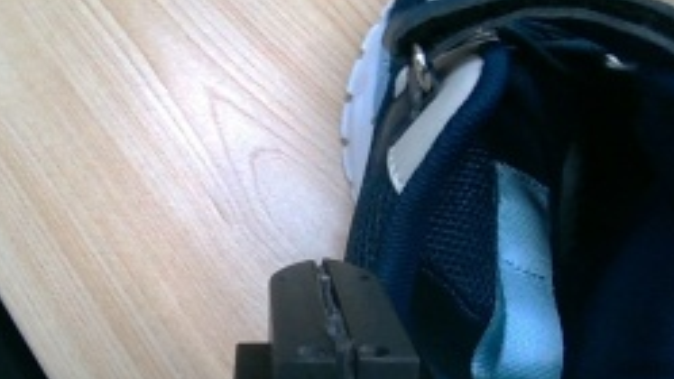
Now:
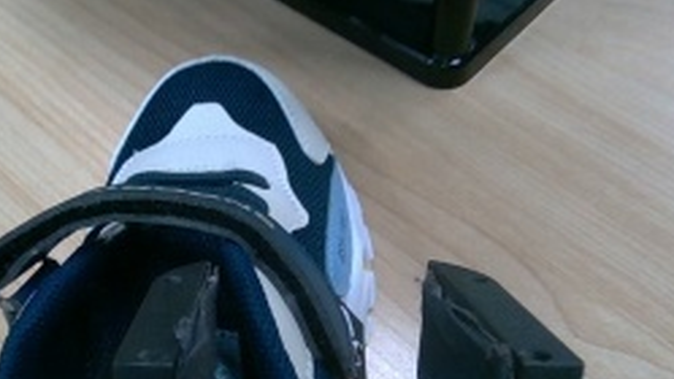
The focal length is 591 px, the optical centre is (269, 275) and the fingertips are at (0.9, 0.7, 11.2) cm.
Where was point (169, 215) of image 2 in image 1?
[645, 26]
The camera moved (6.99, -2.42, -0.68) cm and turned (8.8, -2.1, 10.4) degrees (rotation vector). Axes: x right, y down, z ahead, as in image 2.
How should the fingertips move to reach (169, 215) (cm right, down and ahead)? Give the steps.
Same point in image 1: (645, 26)
Lens distortion: small
With the camera's turn undone = (645, 26) rotated by (-8.8, 2.1, -10.4) degrees = (611, 61)
Shift in x = 611 - 169 = 442 px
Pixels from centre = 611 - 269 = 342 px
Depth = (focal length · move right - pixels from centre · move ahead) / shift = (591 · 6.99 - 342 · (-0.68)) / 442 = (4131.09 - (-232.56)) / 442 = 4363.65 / 442 = 9.9 cm
Right of the camera = (x - centre x) · depth / focal length = (169 - 269) · 9.9 / 591 = -1.7 cm
Down from the camera = (y - centre y) · depth / focal length = (215 - 275) · 9.9 / 591 = -1.0 cm
From the fingertips = (right, down, depth) - fingertips = (-1.7, -1.0, 9.9) - (0.9, 0.7, 11.2) = (-2.6, -1.7, -1.3) cm
Between the fingers? no
